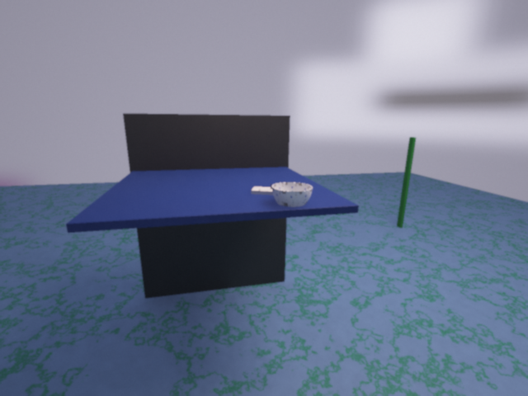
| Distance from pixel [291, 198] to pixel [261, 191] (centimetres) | 21.4 |
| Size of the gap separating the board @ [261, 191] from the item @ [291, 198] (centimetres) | 5.7 |
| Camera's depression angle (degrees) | 16 |
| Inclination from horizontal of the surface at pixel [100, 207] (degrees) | 0 |
